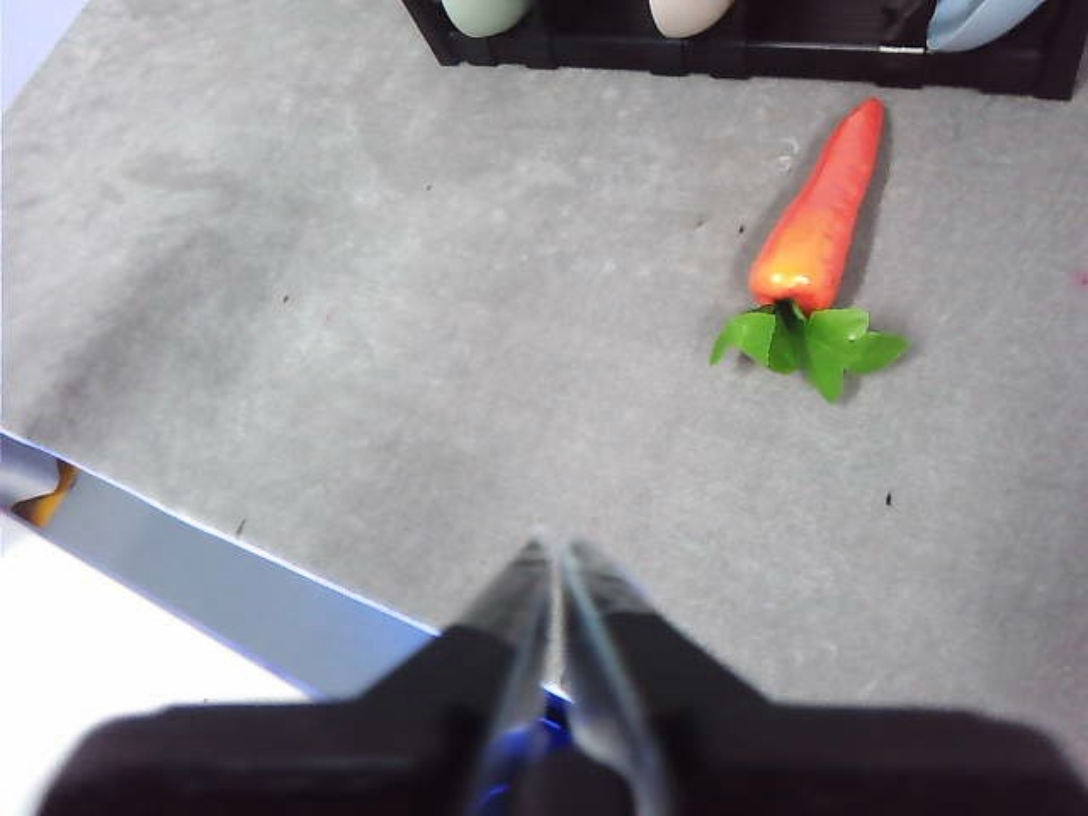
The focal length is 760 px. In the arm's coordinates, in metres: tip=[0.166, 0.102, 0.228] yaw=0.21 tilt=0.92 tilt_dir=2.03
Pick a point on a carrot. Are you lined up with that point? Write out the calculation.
Carrot: at (791, 332)
Going straight down, the gripper lands at: (718, 719)
Error right in the image ≈ 0.053 m
Error up in the image ≈ 0.163 m
Image right, in the arm's axes = (cos(yaw), sin(yaw)) = (cos(0.21), sin(0.21)) = (0.978, 0.208)
Image up, in the arm's axes = (-sin(yaw), cos(yaw)) = (-0.208, 0.978)
Move = error right × image right + error up × image up = 0.053 × (0.978, 0.208) + 0.163 × (-0.208, 0.978) = (0.018, 0.170) m
New position = tip + move = (0.166, 0.102) + (0.018, 0.170) = (0.184, 0.272) m
Length of the move = √(0.018² + 0.170²) = 0.171 m
Lined up (within 0.02 m)? 0.171 ≥ 0.02, so no
